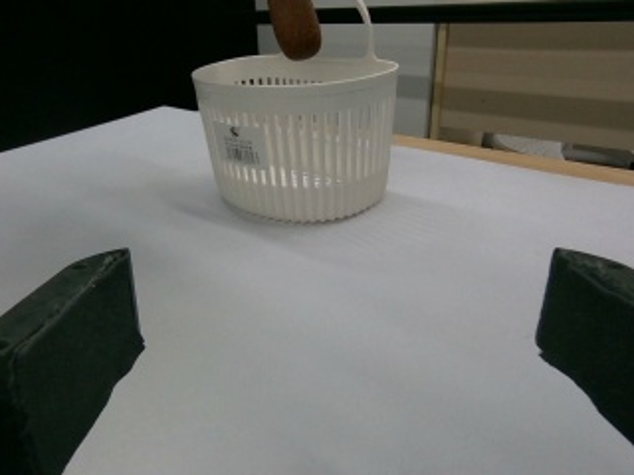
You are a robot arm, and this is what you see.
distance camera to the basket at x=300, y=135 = 11.2 inches
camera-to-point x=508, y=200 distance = 13.5 inches
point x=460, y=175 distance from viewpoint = 15.4 inches
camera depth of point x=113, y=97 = 37.9 inches
